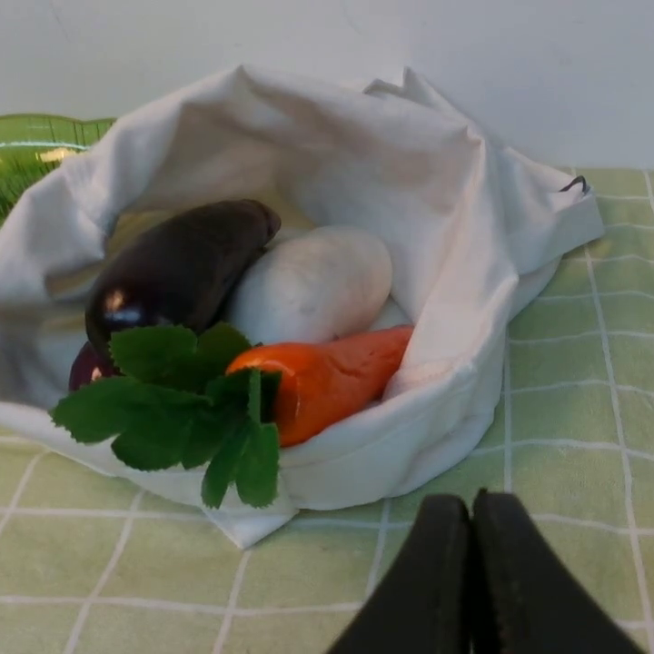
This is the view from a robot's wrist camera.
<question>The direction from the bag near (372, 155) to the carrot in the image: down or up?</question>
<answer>down</answer>
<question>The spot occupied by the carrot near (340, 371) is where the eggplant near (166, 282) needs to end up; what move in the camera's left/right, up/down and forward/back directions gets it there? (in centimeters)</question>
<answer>right: 6.3, then down: 3.3, then forward: 0.7</answer>
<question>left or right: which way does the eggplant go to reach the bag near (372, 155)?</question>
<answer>right</answer>
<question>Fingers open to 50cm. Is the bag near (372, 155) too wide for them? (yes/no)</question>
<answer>No</answer>
